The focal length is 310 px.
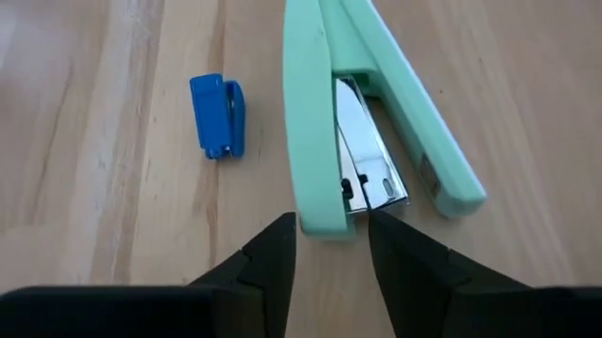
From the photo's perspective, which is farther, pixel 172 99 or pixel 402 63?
pixel 172 99

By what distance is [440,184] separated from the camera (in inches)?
4.08

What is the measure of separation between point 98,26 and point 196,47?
3.72 inches

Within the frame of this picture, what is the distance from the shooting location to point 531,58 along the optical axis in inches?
5.38

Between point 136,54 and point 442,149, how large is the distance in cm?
20.0

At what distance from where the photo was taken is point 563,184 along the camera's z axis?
0.12 m

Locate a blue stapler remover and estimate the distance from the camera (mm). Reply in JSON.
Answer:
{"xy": [219, 116], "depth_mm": 144}

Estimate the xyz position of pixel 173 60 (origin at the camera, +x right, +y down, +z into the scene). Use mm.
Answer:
(-81, -70, 191)

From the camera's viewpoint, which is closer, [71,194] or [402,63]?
[402,63]

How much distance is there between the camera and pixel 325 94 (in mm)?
110

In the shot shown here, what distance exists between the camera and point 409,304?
75 millimetres

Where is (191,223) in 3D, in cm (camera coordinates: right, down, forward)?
(-5.5, 2.6, 15.1)

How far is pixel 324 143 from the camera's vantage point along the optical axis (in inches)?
4.13

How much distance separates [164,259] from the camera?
0.15 meters

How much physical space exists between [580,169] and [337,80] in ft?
0.33

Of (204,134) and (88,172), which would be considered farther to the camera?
(88,172)

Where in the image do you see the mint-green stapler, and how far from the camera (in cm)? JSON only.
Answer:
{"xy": [362, 113], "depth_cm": 11.6}

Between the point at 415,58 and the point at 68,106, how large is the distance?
8.65 inches

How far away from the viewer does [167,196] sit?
0.525 ft
